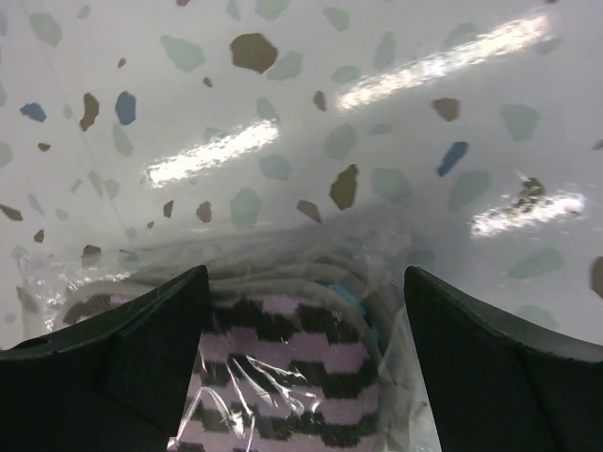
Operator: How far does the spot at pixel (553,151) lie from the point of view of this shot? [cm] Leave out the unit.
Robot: 14.2
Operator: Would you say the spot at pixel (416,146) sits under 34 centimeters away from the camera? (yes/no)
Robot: yes
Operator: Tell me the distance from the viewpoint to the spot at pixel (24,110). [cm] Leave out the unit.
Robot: 19.4
